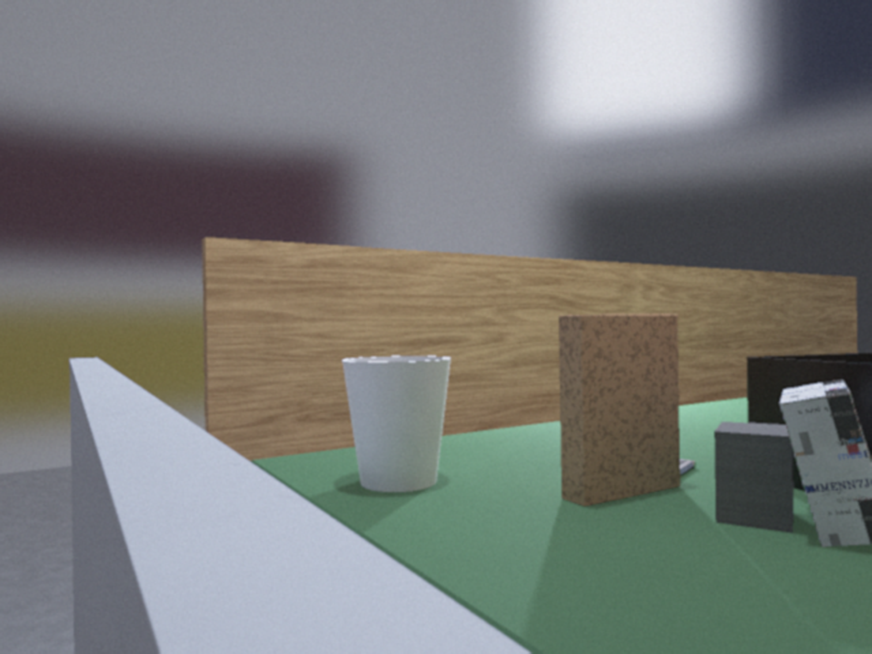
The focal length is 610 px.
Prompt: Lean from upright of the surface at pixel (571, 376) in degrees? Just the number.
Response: 0

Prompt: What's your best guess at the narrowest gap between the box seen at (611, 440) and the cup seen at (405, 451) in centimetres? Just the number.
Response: 8.7

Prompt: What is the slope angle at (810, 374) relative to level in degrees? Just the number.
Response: 90

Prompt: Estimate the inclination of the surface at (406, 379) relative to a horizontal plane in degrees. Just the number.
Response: 82

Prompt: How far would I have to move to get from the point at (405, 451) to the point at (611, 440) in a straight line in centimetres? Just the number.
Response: 14.6

